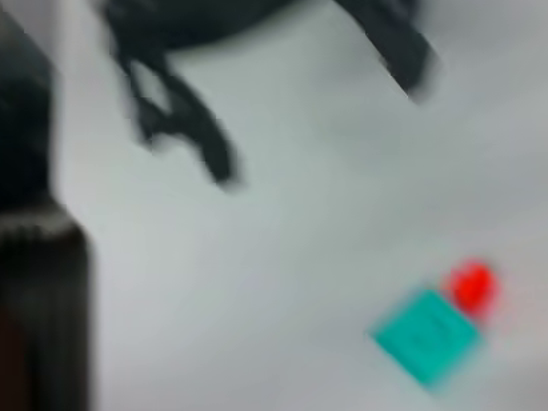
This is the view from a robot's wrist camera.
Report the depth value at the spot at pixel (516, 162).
37.2 centimetres
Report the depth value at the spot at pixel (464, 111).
39.7 centimetres
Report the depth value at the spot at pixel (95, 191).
45.6 centimetres
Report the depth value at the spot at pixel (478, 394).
32.0 centimetres
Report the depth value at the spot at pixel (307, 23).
47.0 centimetres
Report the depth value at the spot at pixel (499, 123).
38.7 centimetres
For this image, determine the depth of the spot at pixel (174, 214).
42.6 centimetres
